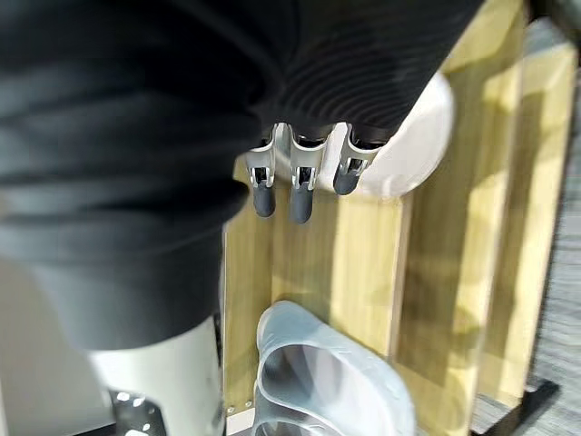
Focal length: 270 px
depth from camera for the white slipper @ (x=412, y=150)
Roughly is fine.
Along the camera's viewing axis, the white slipper @ (x=412, y=150) is 186 mm out.

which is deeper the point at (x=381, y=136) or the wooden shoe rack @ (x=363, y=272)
When the point at (x=381, y=136) and the wooden shoe rack @ (x=363, y=272) are compared by camera distance, the farther is the wooden shoe rack @ (x=363, y=272).

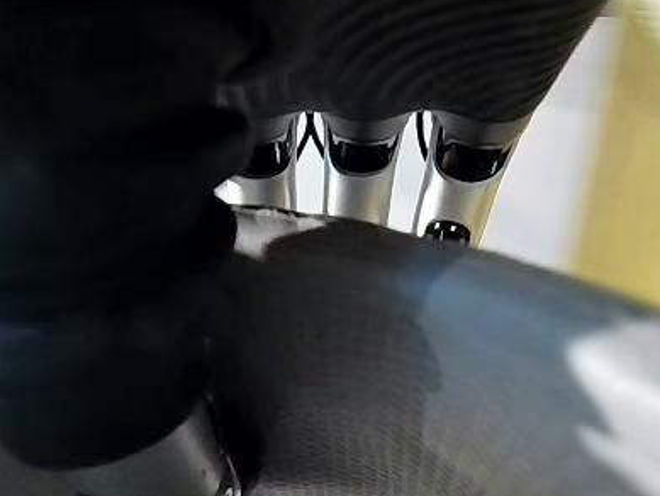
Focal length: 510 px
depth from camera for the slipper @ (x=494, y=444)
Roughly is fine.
Along the camera's viewing axis, the slipper @ (x=494, y=444) is 78 mm out.

